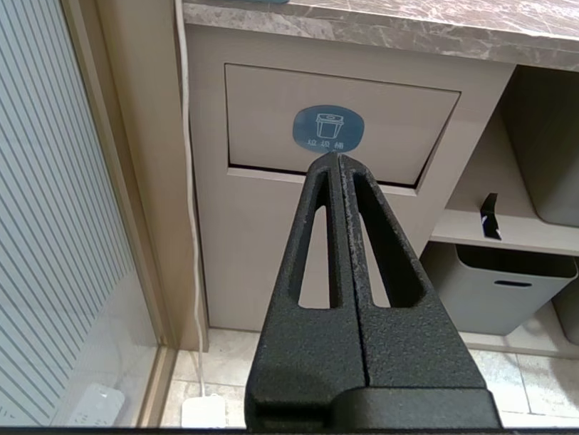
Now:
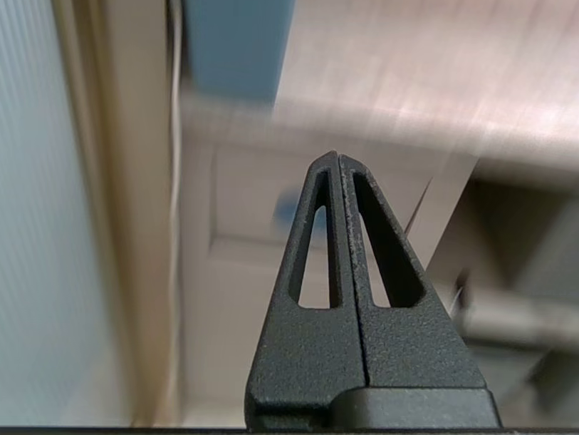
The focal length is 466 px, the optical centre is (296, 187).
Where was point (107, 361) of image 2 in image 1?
[128, 290]
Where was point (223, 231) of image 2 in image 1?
[238, 160]
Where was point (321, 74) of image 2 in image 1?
out of view
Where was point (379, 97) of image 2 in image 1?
[403, 5]
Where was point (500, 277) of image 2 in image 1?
[528, 199]
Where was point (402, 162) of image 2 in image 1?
[429, 77]
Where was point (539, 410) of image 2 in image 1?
[560, 332]
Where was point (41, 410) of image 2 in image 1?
[64, 338]
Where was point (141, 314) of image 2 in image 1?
[160, 244]
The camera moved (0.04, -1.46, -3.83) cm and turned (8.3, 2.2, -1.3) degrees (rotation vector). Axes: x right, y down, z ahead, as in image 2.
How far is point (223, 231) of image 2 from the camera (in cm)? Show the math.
Same point in image 1: (238, 160)
Lens distortion: small
With the camera's turn undone = (238, 160) rotated by (-8.3, -2.2, 1.3) degrees = (219, 226)
Shift in y = 226 - 231 = -5 px, too small to triangulate
Depth by eye ≈ 78.9 cm
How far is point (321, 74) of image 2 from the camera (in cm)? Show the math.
Same point in image 1: out of view, so can't triangulate
Depth by eye ≈ 62.7 cm
